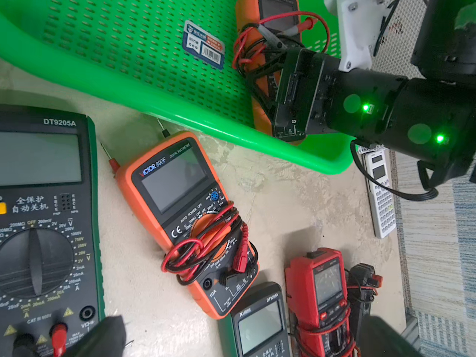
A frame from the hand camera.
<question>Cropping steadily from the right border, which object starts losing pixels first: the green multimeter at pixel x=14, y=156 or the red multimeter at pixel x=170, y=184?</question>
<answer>The red multimeter</answer>
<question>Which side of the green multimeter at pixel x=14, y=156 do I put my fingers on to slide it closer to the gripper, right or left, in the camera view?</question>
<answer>Left</answer>
